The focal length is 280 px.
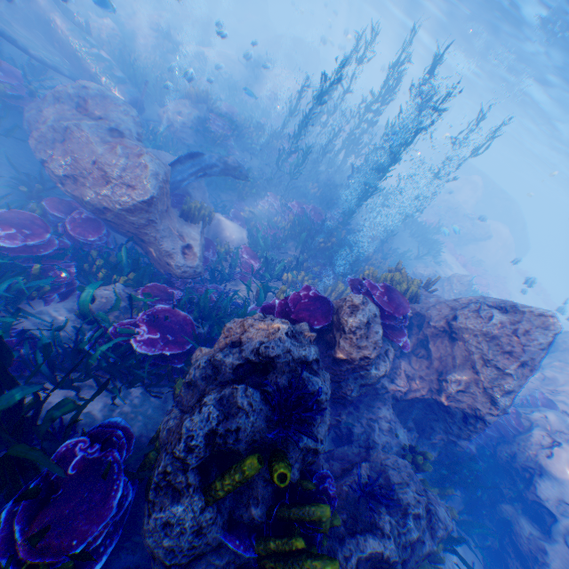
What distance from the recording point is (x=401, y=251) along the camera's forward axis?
62.8 feet

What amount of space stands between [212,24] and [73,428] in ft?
116

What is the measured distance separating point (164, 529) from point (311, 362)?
6.69 ft

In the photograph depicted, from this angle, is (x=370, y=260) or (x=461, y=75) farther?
(x=461, y=75)

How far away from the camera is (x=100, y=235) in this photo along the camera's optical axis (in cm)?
687

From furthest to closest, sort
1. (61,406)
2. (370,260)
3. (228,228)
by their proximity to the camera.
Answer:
(370,260) > (228,228) > (61,406)

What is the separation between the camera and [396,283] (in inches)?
292

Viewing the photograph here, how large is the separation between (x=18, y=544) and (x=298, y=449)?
2.33m

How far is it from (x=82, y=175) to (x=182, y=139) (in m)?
7.51

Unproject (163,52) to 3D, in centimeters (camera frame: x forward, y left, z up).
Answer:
(1847, 788, 1509)

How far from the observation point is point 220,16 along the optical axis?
37156 mm

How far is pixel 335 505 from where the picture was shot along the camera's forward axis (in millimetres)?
3098

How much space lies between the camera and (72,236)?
6.82 m

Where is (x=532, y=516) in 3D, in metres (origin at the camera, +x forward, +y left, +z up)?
(7.62, -6.66, -6.23)

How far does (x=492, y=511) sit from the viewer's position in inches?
324

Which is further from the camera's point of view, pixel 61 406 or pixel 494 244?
pixel 494 244

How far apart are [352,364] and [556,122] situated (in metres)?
35.2

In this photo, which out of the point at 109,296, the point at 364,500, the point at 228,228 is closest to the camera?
the point at 364,500

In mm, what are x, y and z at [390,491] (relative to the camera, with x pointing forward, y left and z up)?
(3945, -1473, -2867)

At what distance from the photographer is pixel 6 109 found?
7.72 metres

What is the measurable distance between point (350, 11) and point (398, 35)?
1454cm

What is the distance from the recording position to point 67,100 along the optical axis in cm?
785

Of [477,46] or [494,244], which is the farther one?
[494,244]
